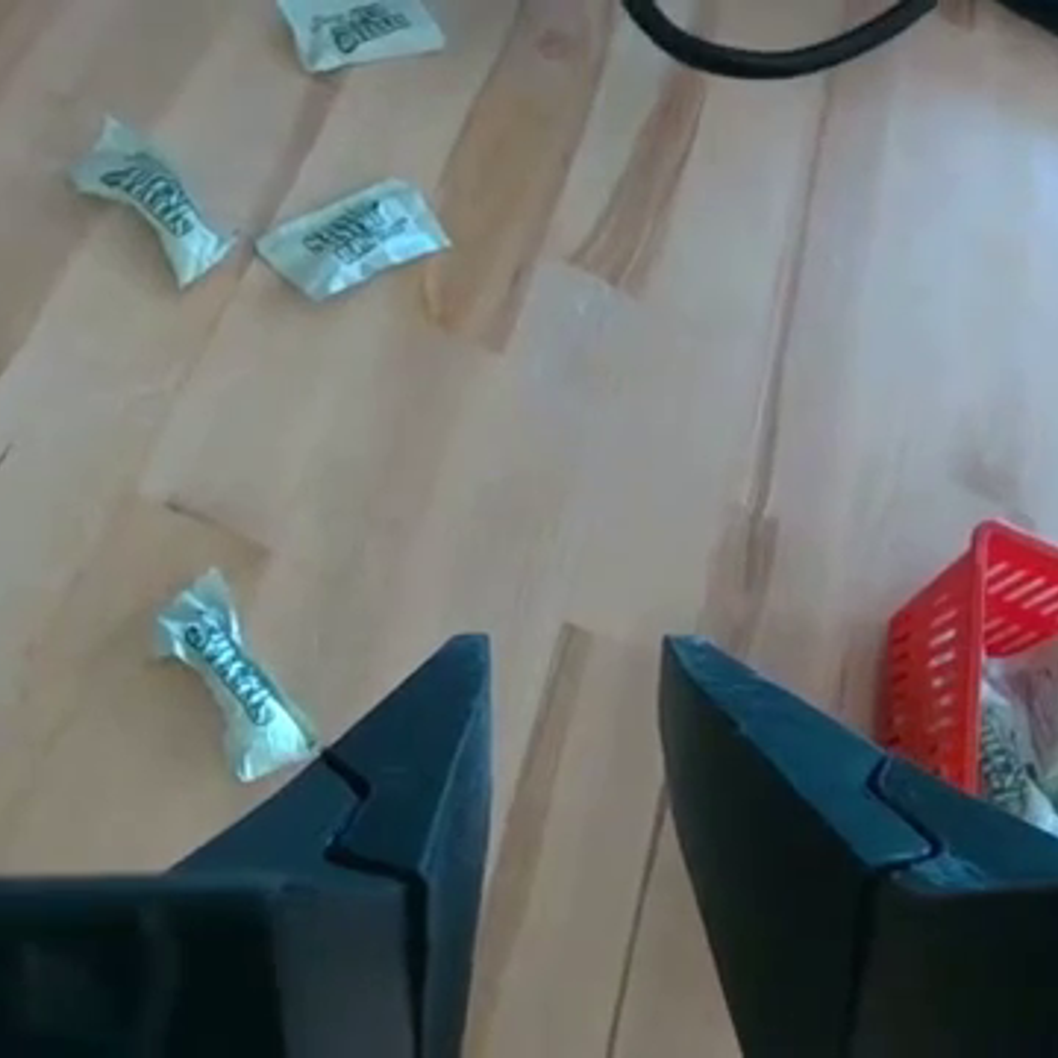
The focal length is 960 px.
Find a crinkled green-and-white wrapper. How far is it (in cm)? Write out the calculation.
Location: (121, 174)
Endpoints: (95, 148), (215, 261)
Size in the image = √((215 - 95)² + (261 - 148)²) = 165 px
Physical size ≈ 5.3 cm
Depth = focal length × physical size / size in the image = 960 × 5.3 / 165 = 30.8 cm
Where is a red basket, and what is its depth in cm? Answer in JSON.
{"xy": [1018, 592], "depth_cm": 30.5}
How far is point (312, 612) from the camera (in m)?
0.271
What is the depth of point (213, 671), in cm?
25.3
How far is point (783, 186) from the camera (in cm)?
39.2
